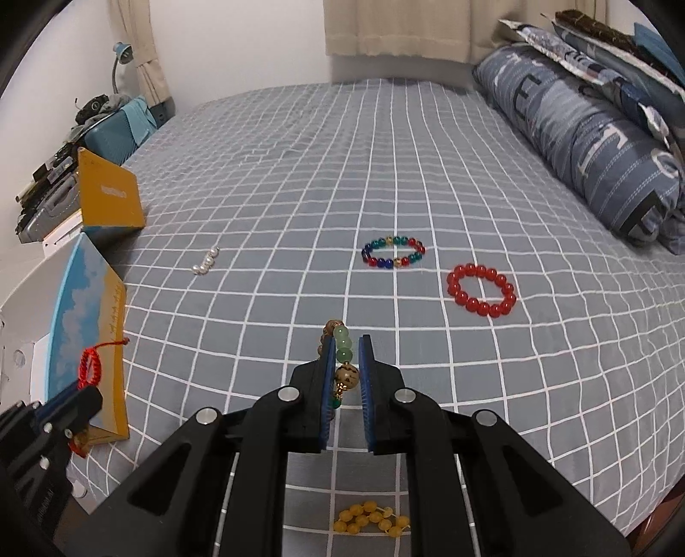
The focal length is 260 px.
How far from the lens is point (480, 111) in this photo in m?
0.69

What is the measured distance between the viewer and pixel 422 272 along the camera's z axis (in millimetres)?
287

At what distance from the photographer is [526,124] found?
0.52m

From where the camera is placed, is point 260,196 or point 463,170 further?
point 463,170

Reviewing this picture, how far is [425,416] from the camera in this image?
0.221 feet

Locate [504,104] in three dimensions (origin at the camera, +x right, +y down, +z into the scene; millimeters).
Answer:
(505, -568, 606)

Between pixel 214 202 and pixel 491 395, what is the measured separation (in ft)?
1.65

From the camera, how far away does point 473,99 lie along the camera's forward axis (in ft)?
2.43

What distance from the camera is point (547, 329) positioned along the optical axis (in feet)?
0.74

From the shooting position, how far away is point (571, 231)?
0.32 m

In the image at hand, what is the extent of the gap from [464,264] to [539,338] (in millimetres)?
125

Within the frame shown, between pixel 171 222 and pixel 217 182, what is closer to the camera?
pixel 171 222

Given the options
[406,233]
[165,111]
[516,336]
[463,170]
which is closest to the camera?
[516,336]

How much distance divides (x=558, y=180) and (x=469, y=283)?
0.49m

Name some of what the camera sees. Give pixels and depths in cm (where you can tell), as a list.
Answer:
- long blue-grey striped pillow (600, 142)
- bed (299, 171): 47.9 cm
- small blue desk lamp (122, 49)

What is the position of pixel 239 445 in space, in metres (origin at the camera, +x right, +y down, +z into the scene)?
(-0.034, 0.051, 0.063)

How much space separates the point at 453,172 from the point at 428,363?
39.2cm

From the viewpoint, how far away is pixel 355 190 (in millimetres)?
415
